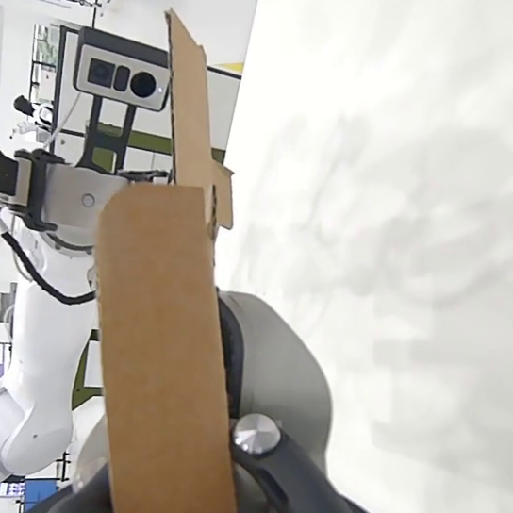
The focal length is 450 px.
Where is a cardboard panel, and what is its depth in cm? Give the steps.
Location: (161, 374)
Edges: (105, 411), (227, 399)
Apparent span = √((227 − 105)² + (411 − 399)²) = 123 px
Actual span ≈ 2.3 cm
Depth = focal length × actual span / apparent span = 450 × 2.3 / 123 = 8.4 cm
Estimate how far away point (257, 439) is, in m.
0.09
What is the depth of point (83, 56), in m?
0.29
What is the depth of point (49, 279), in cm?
36.9
